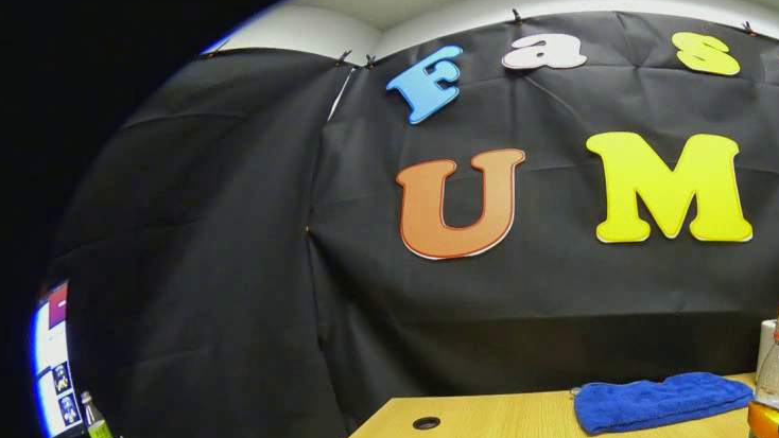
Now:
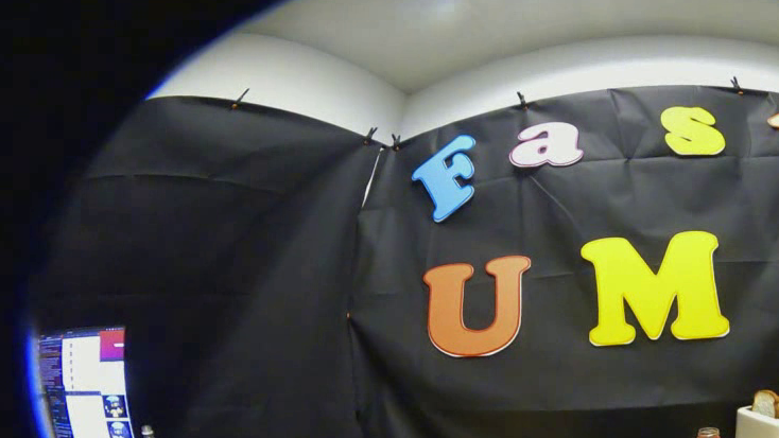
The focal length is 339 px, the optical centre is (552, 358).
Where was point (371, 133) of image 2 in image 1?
[344, 55]
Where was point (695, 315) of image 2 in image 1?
[716, 216]
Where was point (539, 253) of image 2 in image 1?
[536, 147]
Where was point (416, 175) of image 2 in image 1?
[392, 84]
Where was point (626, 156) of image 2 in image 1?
[635, 65]
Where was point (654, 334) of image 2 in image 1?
[671, 232]
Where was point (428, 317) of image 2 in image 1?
[401, 219]
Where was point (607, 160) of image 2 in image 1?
[614, 66]
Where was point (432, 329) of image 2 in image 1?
[406, 231]
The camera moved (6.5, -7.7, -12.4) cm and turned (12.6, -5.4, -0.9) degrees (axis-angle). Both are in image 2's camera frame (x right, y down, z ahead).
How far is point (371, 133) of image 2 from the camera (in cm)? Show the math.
Match in image 1: (344, 55)
Lens distortion: too large to triangulate
Depth by eye: about 94.4 cm
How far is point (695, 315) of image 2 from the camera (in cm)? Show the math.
Match in image 1: (716, 216)
Lens distortion: too large to triangulate
Depth by eye: about 73.1 cm
